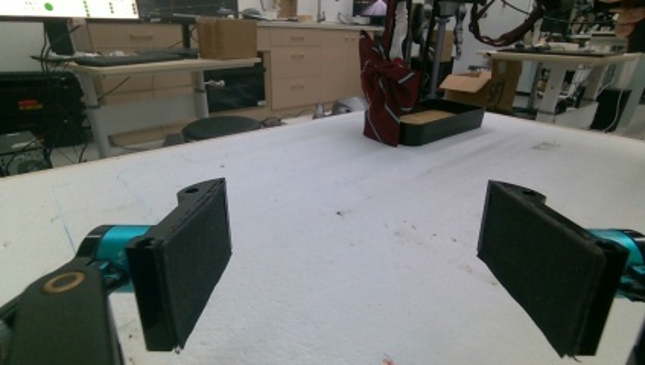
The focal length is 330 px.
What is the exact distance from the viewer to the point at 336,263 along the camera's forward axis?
211 mm

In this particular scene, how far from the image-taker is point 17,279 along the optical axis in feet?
0.628

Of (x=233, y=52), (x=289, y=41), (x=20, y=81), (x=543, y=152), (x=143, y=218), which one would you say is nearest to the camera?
(x=143, y=218)

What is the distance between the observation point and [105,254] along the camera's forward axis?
0.075 metres

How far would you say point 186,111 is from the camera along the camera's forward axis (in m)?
1.955

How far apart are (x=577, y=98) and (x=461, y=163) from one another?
2.897 m

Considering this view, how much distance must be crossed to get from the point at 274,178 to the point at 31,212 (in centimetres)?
19.9

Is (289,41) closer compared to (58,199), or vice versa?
(58,199)

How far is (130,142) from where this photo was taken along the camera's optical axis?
2.304 meters

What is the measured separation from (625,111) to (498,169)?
346.0 centimetres

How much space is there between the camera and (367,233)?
0.243 m

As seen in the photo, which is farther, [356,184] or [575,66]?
[575,66]

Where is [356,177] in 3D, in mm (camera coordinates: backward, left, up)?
(-338, -35, 5)

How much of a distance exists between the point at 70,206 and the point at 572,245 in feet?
1.083

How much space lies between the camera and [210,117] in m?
1.425

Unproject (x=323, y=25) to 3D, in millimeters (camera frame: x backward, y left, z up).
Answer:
(-2987, -4, 1429)

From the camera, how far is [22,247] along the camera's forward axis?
21.9 cm
